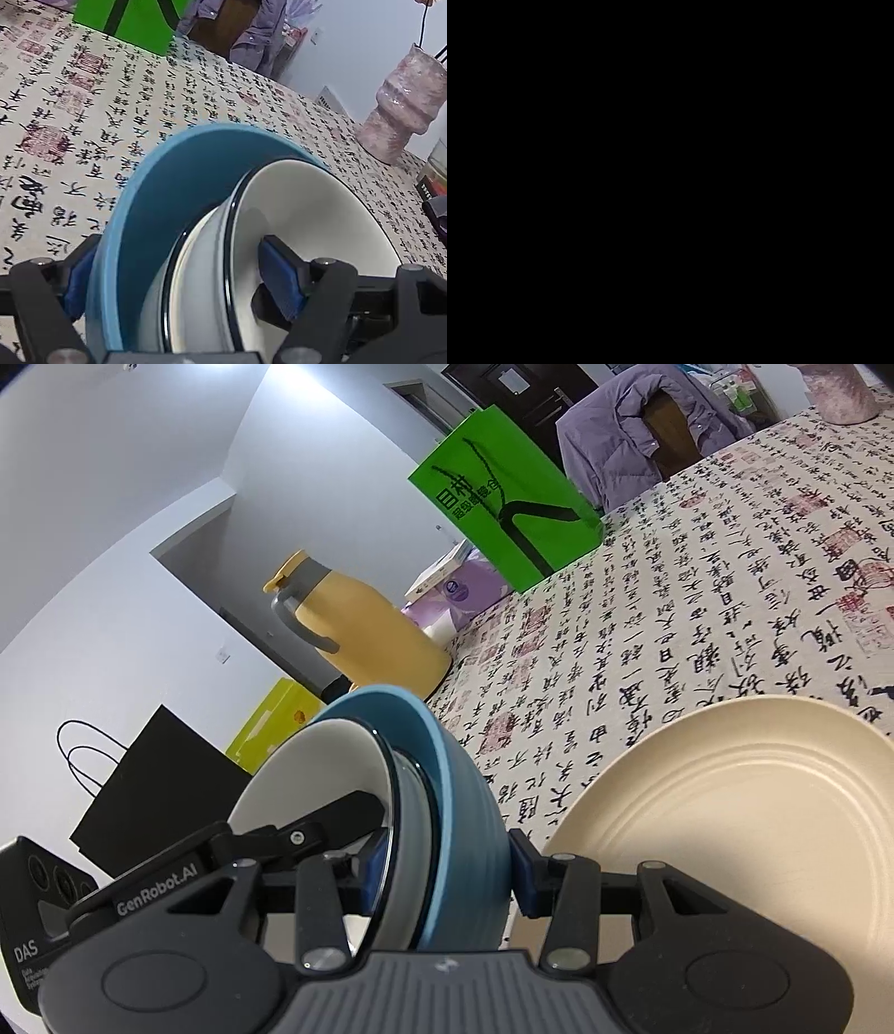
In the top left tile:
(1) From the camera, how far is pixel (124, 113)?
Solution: I'd say 46.7 centimetres.
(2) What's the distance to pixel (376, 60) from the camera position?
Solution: Depth: 153.1 centimetres.
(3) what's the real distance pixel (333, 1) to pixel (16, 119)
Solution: About 205.2 centimetres apart.
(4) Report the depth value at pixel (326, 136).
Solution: Its depth is about 76.2 centimetres.
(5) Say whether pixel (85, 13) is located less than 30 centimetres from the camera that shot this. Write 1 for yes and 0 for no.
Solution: 0
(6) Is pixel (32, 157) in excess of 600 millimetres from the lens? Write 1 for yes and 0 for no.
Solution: 0
